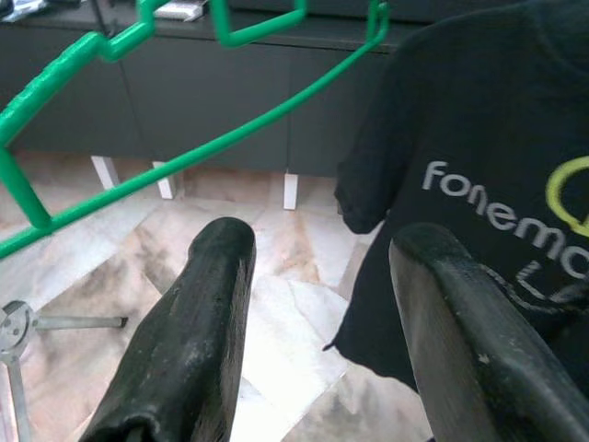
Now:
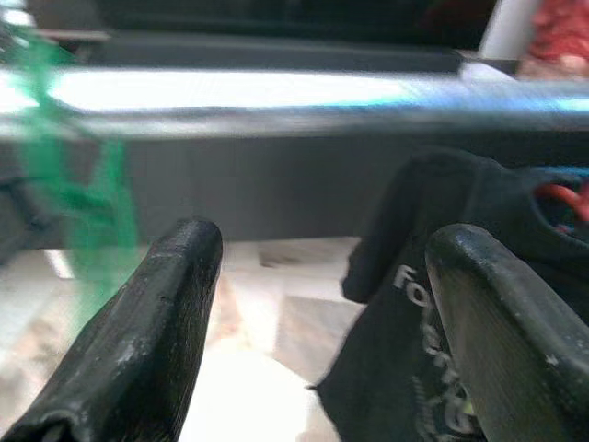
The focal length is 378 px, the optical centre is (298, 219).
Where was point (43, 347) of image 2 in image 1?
[143, 247]
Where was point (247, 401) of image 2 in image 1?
[308, 323]
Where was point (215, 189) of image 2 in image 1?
[308, 119]
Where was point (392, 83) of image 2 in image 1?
out of view
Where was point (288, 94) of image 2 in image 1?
out of view
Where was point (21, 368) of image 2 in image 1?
[125, 260]
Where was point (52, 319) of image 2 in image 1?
[151, 227]
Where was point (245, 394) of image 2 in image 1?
[307, 318]
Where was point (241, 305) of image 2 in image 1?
[314, 244]
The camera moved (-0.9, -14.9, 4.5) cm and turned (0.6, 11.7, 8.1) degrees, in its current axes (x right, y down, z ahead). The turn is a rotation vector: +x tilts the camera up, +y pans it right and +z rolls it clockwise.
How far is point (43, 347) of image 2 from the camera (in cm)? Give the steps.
Match in image 1: (143, 247)
Lens distortion: small
Corrected for the turn = (143, 247) rotated by (-0.6, -11.7, -8.1) degrees = (50, 284)
Disparity in y = 284 - 347 = -63 px
Pixels from centre = 284 - 219 = 65 px
Depth = (focal length × move down - pixels from centre × move ahead) / disparity = (378 × (-14.9) - 65 × 4.5) / (-63) = (-5632.2 - 292.5) / (-63) = -5924.7 / (-63) = 94.0 cm
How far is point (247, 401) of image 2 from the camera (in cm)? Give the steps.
Match in image 1: (308, 323)
Lens distortion: small
Corrected for the turn = (308, 323) rotated by (-0.6, -11.7, -8.1) degrees = (245, 332)
Disparity in y = 332 - 401 = -69 px
Pixels from centre = 332 - 219 = 113 px
Depth = (focal length × move down - pixels from centre × move ahead) / disparity = (378 × (-14.9) - 113 × 4.5) / (-69) = (-5632.2 - 508.5) / (-69) = -6140.7 / (-69) = 89.0 cm
